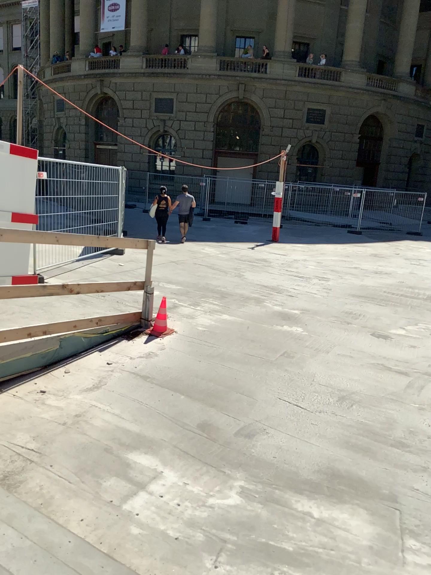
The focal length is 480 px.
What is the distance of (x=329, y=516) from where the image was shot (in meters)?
3.09

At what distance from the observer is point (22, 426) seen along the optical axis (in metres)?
3.89

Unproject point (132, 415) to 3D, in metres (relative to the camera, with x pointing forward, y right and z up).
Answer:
(4.12, -0.73, -1.12)

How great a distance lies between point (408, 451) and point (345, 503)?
917 mm

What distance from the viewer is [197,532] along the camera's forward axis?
9.42ft

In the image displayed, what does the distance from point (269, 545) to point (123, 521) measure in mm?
894

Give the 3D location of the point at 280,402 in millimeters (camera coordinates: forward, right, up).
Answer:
(4543, 610, -1105)

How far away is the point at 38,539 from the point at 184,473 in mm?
1146

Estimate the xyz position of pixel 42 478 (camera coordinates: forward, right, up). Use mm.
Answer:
(3266, -1188, -1316)

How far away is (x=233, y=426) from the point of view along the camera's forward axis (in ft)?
13.3

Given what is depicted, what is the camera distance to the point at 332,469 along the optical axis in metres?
3.57

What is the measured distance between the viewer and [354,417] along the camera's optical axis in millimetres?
4320

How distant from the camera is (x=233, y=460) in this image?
11.9 ft

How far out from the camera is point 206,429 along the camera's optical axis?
13.1ft

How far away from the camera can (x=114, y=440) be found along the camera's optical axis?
12.4 feet
